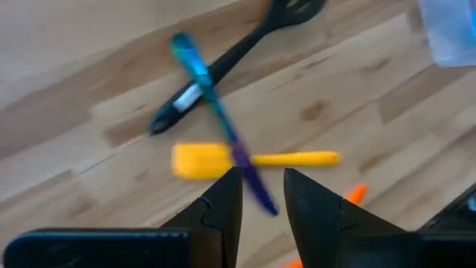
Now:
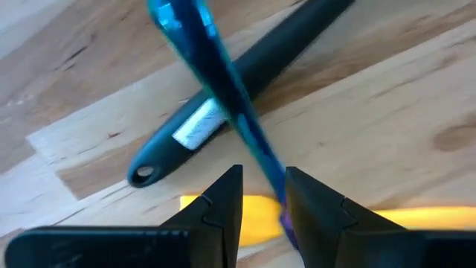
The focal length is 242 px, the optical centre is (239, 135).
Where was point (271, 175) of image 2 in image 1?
[224, 126]
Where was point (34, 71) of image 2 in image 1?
[104, 73]
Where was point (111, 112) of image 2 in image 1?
[140, 95]
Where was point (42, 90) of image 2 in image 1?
[105, 82]
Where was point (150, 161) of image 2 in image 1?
[161, 117]
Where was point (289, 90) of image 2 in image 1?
[229, 86]
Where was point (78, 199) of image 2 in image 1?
[112, 147]
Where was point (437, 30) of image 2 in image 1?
[290, 62]
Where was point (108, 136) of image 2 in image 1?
[138, 107]
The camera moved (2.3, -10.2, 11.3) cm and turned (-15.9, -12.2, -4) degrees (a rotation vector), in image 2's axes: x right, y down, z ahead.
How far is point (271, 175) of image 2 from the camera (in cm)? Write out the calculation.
Same point in image 1: (224, 126)
Lens distortion: small
Corrected for the turn = (224, 126) rotated by (15.9, 12.2, 4) degrees = (280, 56)
Disparity in y = 56 - 175 = -119 px
Pixels from centre = 56 - 135 = -79 px
Depth = (focal length * move down - pixels from centre * move ahead) / disparity = (242 * (-10.2) - (-79) * 11.3) / (-119) = (-2468.4 - (-892.7)) / (-119) = -1575.7 / (-119) = 13.2 cm
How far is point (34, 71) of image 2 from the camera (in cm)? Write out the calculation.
Same point in image 1: (104, 73)
Lens distortion: small
Corrected for the turn = (104, 73) rotated by (15.9, 12.2, 4) degrees = (161, -5)
Disparity in x = 161 - 34 = 127 px
Pixels from centre = 161 - 239 = -78 px
Depth = (focal length * move right - pixels from centre * move ahead) / disparity = (242 * 2.3 - (-78) * 11.3) / 127 = (556.6 - (-881.4)) / 127 = 1438 / 127 = 11.3 cm
